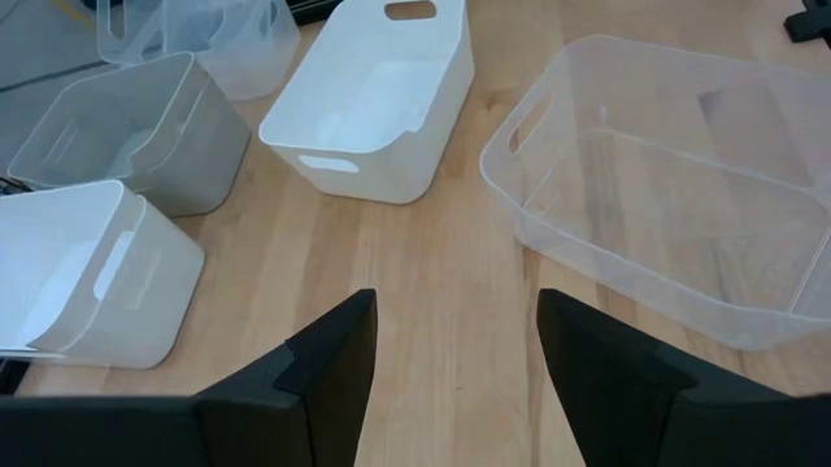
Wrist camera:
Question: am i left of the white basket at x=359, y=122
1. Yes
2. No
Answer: 2

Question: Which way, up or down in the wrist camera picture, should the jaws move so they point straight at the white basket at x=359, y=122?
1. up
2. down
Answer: 1

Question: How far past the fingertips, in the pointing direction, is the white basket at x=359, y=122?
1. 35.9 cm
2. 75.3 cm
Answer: 1

